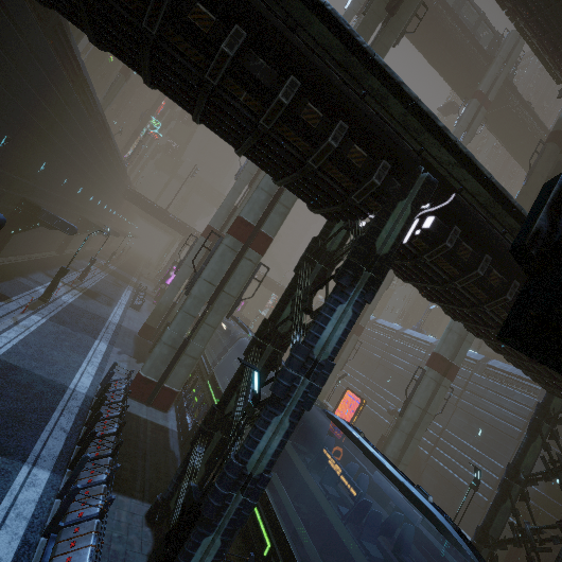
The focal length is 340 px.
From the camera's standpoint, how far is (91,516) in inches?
316

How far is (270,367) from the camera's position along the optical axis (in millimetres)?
10486

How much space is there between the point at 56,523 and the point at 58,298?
64.2 feet

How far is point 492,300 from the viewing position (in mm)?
9686

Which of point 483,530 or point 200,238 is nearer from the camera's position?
point 483,530

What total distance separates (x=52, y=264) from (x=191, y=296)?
22808mm

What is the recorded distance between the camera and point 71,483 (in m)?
8.88

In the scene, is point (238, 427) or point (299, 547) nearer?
point (238, 427)

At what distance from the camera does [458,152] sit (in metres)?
7.46

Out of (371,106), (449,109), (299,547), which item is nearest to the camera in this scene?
(371,106)

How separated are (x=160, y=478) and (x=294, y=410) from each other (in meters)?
7.12

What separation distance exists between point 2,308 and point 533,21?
1270 inches

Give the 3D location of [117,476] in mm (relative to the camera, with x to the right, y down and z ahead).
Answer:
(-5193, 6179, 10858)

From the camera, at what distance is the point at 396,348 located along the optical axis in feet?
143

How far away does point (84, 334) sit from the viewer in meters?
20.2

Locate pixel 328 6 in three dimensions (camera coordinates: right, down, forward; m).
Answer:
(0.83, -4.82, 5.83)

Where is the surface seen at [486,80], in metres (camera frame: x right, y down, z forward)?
(21.12, -20.74, 34.67)

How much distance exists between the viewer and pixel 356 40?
20.4 ft

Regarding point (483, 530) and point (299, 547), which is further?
point (483, 530)

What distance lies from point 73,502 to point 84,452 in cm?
163

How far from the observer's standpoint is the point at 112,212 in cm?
5963

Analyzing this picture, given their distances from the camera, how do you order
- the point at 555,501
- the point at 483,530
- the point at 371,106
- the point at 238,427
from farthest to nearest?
the point at 555,501, the point at 483,530, the point at 238,427, the point at 371,106

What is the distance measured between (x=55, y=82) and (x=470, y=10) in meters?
43.9
